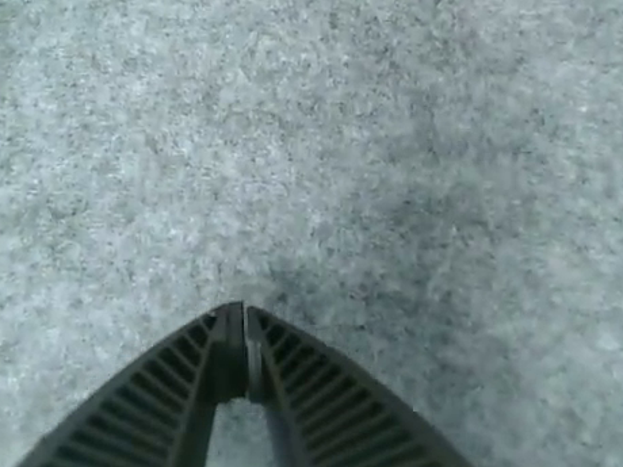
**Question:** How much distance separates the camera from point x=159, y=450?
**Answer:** 8.8 cm

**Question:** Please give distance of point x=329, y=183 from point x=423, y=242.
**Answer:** 3.1 cm

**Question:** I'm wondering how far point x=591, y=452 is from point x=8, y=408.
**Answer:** 14.6 cm

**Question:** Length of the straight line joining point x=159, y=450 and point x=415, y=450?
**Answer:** 3.6 cm

